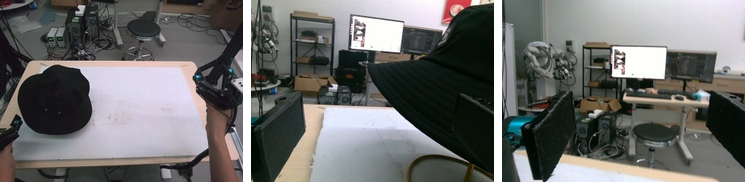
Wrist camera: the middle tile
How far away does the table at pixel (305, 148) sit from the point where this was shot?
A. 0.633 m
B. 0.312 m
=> B
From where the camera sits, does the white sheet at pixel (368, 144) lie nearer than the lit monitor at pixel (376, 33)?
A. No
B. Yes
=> B
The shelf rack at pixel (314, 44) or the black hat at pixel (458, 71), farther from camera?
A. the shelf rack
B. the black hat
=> A
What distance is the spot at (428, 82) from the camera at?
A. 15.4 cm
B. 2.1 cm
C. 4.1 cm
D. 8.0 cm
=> A
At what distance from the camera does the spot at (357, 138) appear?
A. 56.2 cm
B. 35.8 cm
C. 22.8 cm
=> B
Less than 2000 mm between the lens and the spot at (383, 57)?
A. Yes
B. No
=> B
